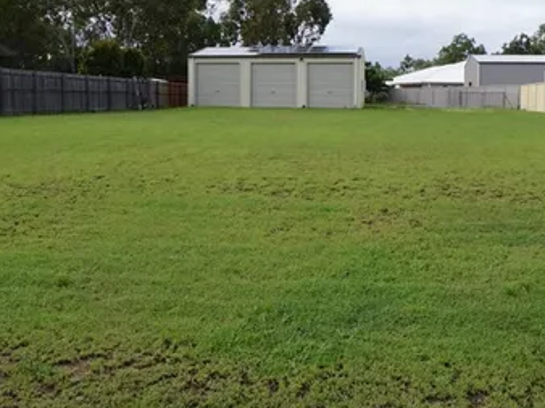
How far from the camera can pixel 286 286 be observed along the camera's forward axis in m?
4.98

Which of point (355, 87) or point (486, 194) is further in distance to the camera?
point (355, 87)

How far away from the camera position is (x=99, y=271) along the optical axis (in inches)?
210

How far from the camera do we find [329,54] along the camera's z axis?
37372 mm

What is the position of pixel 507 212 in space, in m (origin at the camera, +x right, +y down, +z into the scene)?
(2.25, 0.07, 6.91)

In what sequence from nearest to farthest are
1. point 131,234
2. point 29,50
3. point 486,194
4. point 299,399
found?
point 299,399
point 131,234
point 486,194
point 29,50

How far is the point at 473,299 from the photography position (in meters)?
4.72

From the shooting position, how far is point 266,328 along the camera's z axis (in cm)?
429

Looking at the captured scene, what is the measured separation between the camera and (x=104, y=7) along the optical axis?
50275mm

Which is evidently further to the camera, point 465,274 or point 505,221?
point 505,221

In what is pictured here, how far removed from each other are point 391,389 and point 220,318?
1.28 meters

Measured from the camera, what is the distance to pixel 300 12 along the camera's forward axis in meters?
56.7

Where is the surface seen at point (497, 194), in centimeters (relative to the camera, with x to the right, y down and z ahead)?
(237, -11, 757)

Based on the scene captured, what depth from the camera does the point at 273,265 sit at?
17.8 feet

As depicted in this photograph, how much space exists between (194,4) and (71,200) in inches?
1865

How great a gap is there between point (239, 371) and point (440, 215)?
3615 millimetres

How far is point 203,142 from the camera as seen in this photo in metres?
11.9

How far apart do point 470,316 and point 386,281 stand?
0.78m

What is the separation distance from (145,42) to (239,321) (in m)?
50.1

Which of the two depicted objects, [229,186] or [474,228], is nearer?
[474,228]

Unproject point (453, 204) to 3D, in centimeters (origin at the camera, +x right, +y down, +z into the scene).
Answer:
(181, -1, 720)

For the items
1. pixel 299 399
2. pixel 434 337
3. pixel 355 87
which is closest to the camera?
pixel 299 399

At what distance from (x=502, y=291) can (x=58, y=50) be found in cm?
5207
